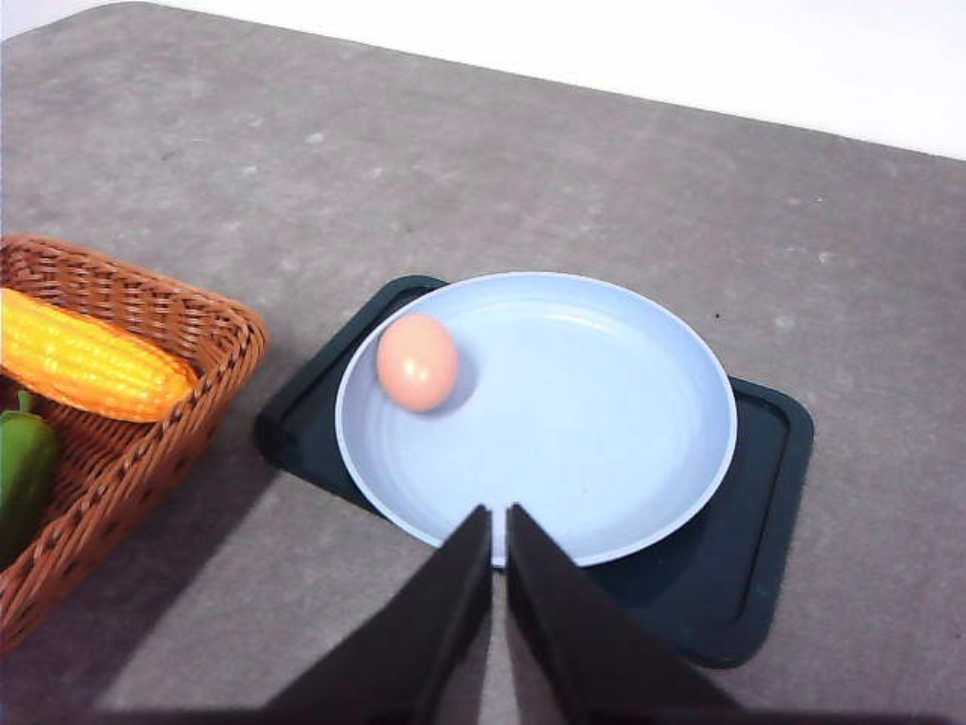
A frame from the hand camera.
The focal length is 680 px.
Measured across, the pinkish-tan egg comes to 4.1 centimeters.
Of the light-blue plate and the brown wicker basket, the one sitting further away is the light-blue plate.
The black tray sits 30.1 centimeters from the camera.
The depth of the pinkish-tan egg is 34.6 centimeters.
